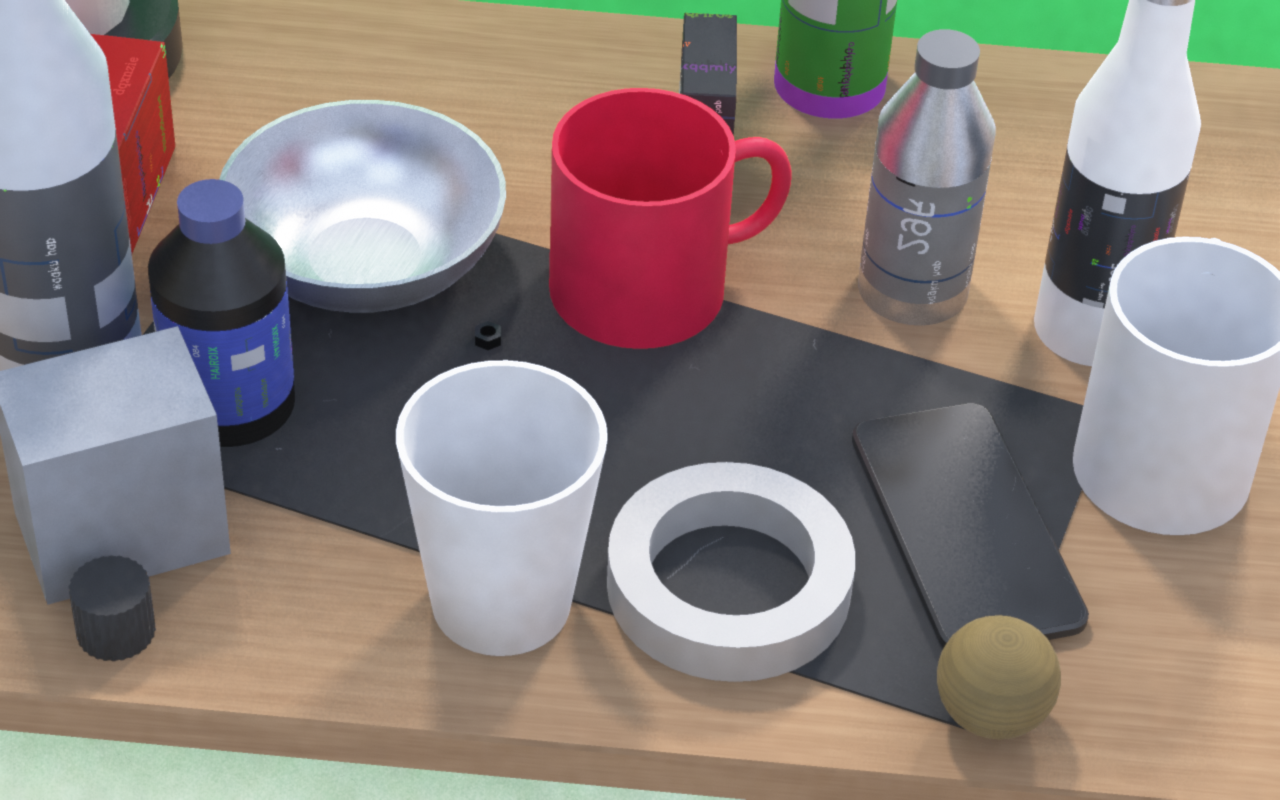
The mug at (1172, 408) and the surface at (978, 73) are 36 cm apart.
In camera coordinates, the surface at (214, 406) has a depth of 129 cm.
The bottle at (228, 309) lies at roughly 124 cm from the camera.
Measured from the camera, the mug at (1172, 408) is 123 cm away.
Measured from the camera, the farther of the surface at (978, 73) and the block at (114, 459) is the surface at (978, 73).
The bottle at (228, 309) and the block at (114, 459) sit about 10 cm from each other.
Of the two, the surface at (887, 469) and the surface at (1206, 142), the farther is the surface at (1206, 142).
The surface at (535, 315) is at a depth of 138 cm.
